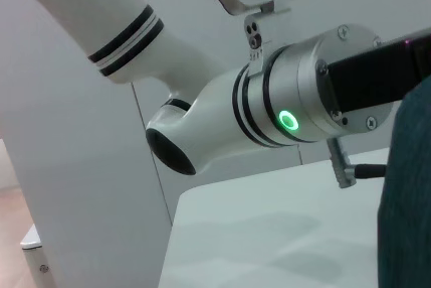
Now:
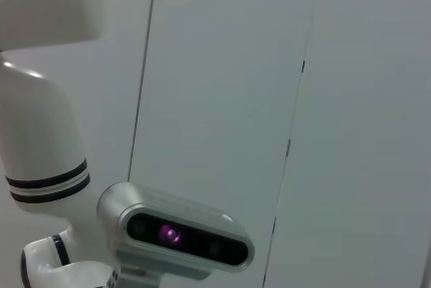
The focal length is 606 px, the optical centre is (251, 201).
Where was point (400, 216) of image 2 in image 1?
[401, 11]
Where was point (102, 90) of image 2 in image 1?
hidden
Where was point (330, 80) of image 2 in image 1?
out of view
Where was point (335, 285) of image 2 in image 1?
hidden
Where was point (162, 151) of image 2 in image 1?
hidden
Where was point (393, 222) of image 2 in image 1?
[396, 20]
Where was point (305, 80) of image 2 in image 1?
out of view
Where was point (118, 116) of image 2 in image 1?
hidden
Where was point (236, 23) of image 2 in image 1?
out of view
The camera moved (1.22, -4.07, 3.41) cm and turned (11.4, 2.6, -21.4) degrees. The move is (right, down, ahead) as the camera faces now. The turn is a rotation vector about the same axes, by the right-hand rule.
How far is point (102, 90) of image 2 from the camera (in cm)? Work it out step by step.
Match in image 1: hidden, so can't triangulate
Estimated depth ≈ 134.6 cm
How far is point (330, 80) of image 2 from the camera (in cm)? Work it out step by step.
Match in image 1: out of view, so can't triangulate
Estimated depth ≈ 122.6 cm
